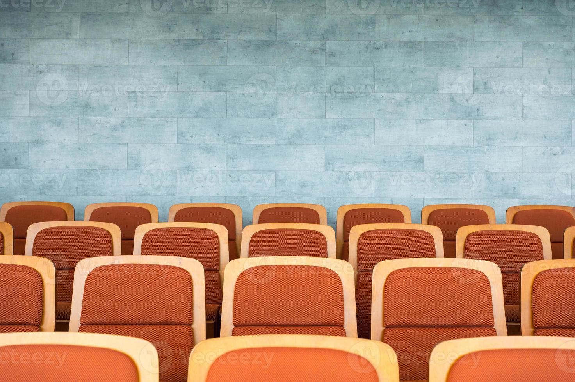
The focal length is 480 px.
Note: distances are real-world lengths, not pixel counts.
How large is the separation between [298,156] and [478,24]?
2790mm

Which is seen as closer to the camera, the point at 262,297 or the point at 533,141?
the point at 262,297

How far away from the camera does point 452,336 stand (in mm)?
2090

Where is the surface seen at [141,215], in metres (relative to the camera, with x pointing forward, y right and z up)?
(4.48, -1.36, -0.23)

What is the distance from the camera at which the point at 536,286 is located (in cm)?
206

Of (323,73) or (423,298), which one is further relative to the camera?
(323,73)

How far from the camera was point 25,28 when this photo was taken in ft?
19.8

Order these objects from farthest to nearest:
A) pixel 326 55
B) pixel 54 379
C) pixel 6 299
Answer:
pixel 326 55, pixel 6 299, pixel 54 379

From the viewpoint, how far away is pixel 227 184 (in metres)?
6.05

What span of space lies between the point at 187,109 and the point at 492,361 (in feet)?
17.4

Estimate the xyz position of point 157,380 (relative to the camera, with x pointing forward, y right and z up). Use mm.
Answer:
(1261, -339, -496)

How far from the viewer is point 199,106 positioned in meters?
6.04

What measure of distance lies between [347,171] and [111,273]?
4220mm

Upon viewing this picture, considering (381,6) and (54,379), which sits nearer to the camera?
(54,379)

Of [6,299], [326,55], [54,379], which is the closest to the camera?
[54,379]

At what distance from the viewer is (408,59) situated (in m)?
6.01

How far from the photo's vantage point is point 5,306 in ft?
6.74

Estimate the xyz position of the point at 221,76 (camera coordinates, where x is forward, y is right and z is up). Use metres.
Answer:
(6.01, -0.83, 1.43)

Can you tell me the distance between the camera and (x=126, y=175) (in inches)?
239

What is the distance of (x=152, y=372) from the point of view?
124 cm

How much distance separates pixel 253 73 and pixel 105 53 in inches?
73.6

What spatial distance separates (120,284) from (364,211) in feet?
8.78

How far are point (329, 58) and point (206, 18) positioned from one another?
1614 mm
